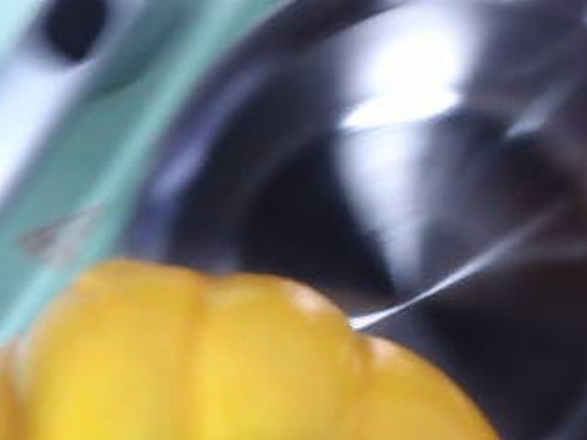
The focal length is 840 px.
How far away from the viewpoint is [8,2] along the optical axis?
0.751 ft

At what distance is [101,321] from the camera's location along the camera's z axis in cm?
9.1

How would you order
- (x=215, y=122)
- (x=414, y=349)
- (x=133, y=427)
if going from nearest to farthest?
1. (x=133, y=427)
2. (x=215, y=122)
3. (x=414, y=349)

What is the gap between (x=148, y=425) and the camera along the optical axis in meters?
0.082

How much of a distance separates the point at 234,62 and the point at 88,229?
0.067 metres

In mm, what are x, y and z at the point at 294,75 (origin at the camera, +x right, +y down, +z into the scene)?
(0, -35, 210)

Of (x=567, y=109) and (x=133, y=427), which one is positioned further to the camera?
(x=567, y=109)

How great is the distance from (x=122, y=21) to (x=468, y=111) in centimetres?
9.1

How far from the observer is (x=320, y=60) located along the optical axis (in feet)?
0.695

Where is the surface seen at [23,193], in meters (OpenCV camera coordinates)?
(-0.066, -0.007, 0.201)

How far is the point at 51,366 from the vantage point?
8.7 cm

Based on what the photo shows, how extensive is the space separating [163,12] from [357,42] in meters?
0.048

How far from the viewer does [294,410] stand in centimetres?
8.7

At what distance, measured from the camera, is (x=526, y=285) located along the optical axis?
0.234 metres

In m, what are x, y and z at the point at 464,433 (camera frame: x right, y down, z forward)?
(0.020, 0.025, 0.098)

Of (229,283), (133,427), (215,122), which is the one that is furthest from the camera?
(215,122)

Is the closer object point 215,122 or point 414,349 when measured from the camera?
point 215,122

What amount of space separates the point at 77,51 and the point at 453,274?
11.4cm

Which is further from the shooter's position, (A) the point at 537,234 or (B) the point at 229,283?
(A) the point at 537,234

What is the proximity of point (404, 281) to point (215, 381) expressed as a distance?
5.94 inches

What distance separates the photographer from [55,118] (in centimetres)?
19.7

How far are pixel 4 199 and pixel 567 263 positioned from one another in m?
0.146

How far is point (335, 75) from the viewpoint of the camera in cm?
21.5
